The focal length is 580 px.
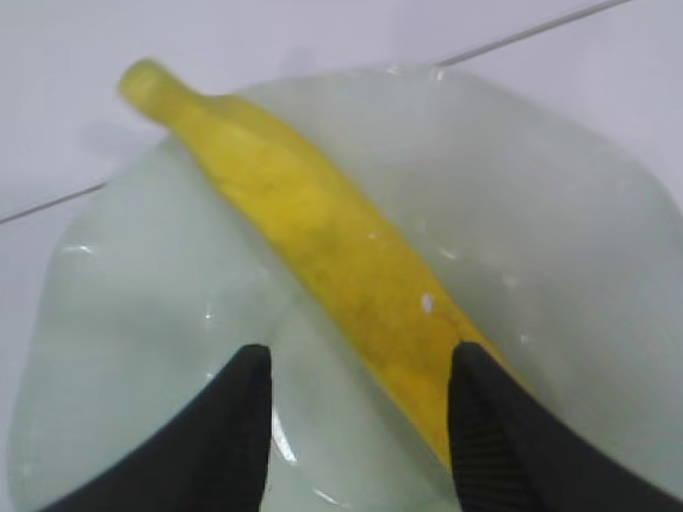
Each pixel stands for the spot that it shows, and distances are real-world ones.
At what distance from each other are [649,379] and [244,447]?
0.499 feet

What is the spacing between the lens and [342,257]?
19.7 cm

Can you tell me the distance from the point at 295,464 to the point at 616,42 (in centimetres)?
23.8

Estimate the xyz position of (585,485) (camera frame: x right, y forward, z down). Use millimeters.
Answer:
(29, 72, 28)

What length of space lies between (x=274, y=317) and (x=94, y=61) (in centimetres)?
15.8

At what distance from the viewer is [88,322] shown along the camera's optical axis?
19.8 centimetres

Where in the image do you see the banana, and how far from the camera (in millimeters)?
[324,245], 198 millimeters

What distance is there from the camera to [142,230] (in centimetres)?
21.0

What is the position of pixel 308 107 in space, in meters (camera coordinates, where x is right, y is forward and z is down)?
(-0.012, 0.212, -0.054)

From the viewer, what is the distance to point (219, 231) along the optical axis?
226mm

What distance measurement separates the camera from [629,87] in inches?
10.49

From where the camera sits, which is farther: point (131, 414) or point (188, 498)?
point (131, 414)

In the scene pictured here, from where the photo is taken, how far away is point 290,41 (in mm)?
285

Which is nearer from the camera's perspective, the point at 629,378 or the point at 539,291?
the point at 629,378

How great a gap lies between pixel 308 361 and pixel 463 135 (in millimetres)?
106

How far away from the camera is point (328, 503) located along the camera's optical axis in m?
0.216

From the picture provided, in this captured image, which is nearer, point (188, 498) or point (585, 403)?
point (188, 498)

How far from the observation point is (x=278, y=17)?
289mm
